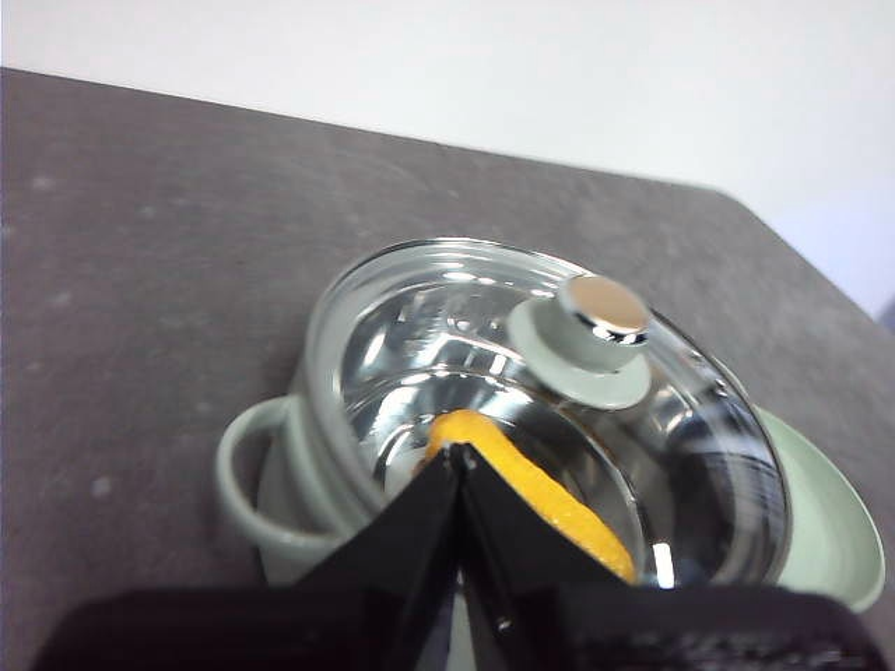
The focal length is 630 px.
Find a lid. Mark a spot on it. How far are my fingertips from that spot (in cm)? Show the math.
Where the fingertips would meet: at (457, 464), depth ≈ 13.3 cm
Lid: at (518, 336), depth ≈ 28.3 cm
Ahead = object depth − fingertip depth = 28.3 − 13.3 = 15.0 cm
Right of the fingertips ≈ 2.7 cm
Down from the fingertips ≈ -2.7 cm
Total distance = √(ahead² + right² + down²) = √(15.0² + 2.7² + (-2.7)²) = 15.5 cm
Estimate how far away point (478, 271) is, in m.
0.382
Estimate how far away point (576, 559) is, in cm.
8.4
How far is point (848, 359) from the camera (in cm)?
76.5
